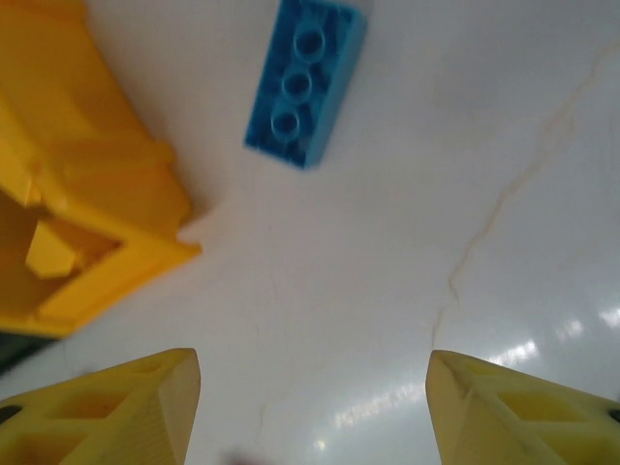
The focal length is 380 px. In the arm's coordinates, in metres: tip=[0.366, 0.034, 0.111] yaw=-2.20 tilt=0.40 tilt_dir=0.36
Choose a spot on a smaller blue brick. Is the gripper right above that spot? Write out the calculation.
Smaller blue brick: pixel (313, 52)
Going straight down, the gripper lands at: (380, 255)
Offset right in the picture ≈ -0.026 m
Offset up in the picture ≈ 0.087 m
Picture right, in the arm's axes = (cos(yaw), sin(yaw)) = (cos(-2.20), sin(-2.20)) = (-0.589, -0.808)
Picture up, in the arm's axes = (-sin(yaw), cos(yaw)) = (0.808, -0.589)
Move = offset right × picture right + offset up × picture up = -0.026 × (-0.589, -0.808) + 0.087 × (0.808, -0.589) = (0.086, -0.030) m
Goal = tip + move = (0.366, 0.034) + (0.086, -0.030) = (0.452, 0.004) m
Length of the move = √(0.086² + (-0.030)²) = 0.091 m
Lined up (within 0.02 m)? 0.091 ≥ 0.02, so no
